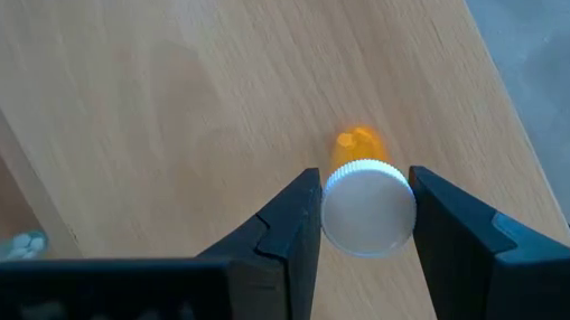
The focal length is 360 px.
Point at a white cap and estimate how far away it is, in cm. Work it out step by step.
Pixel: (368, 208)
Edges: (368, 159), (368, 256)
Span in pixels = 256 − 159 = 97 px
Physical span ≈ 2.6 cm
Distance = focal length × physical span / span in pixels = 360 × 2.6 / 97 = 9.6 cm
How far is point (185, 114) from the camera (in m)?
0.151
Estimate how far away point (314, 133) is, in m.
0.156
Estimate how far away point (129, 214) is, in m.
0.150
